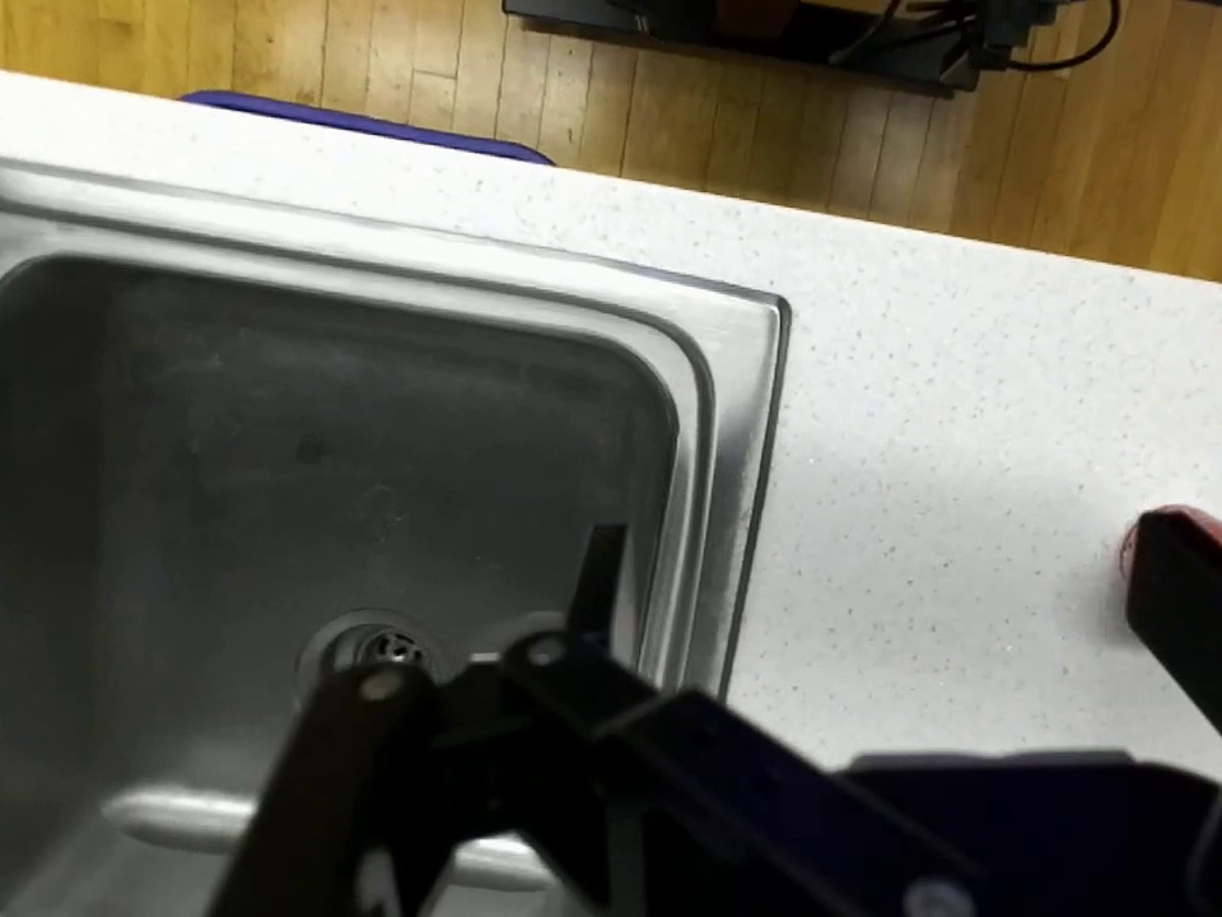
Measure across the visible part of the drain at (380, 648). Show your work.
Actual size ≈ 9.3 cm
Opposite edges: (296, 662), (432, 640)
Apparent size = √((432 − 296)² + (662 − 640)²) = 138 px
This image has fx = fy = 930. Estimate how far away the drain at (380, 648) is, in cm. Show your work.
Distance = focal length × actual size ÷ apparent size = 930 × 9.3 ÷ 138 = 62.7 cm
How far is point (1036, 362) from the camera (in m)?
0.491
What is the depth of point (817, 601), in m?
0.517
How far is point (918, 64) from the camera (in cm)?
123.6
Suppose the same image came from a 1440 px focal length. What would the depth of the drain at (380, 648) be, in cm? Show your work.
Distance = focal length × actual size ÷ apparent size = 1440 × 9.3 ÷ 138 = 97.0 cm
